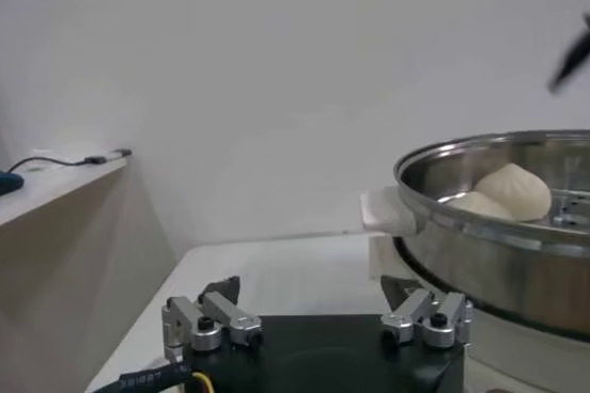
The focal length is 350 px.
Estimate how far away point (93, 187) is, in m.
0.73
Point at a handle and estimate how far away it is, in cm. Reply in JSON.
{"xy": [388, 217], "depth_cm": 30.6}
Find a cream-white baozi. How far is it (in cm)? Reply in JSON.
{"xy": [511, 185], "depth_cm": 36.8}
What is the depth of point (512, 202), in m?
0.36
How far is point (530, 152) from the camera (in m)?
0.42
